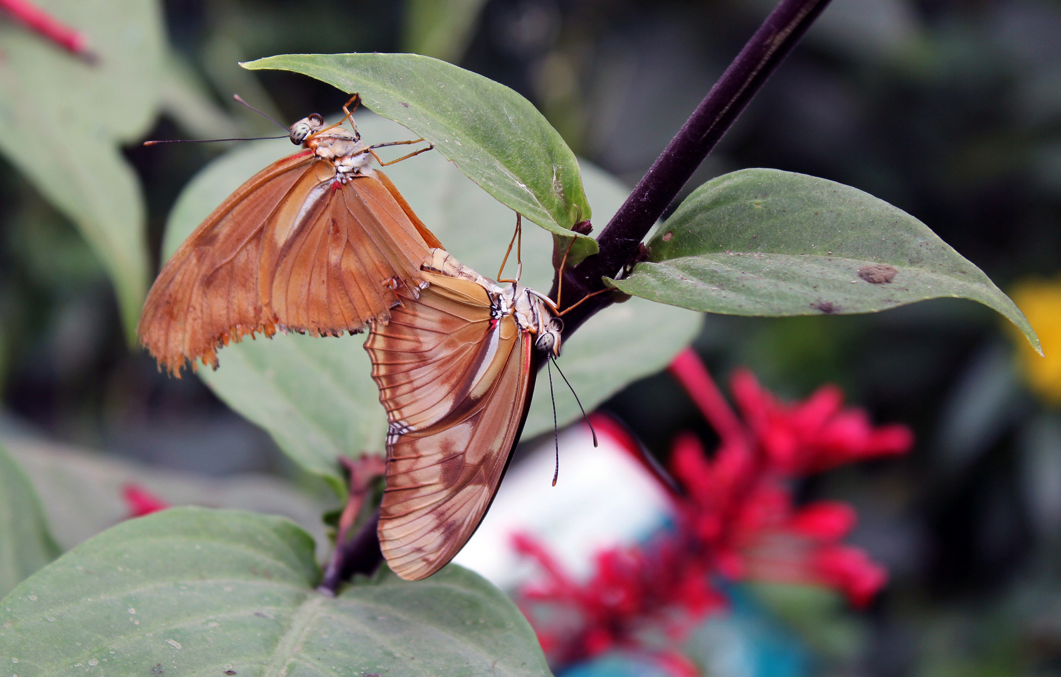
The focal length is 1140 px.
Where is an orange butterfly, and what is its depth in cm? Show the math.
Pixel: (451, 404)
Endpoints: (413, 578), (480, 276)
Span in pixels = sqrt((480 - 413)^2 + (578 - 276)^2) = 309 px
Real span ≈ 4.4 cm
Distance from the camera = focal length * real span / span in pixels = 1140 * 4.4 / 309 = 16.2 cm
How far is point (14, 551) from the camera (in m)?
0.208
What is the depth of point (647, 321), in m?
0.224
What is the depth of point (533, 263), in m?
0.229
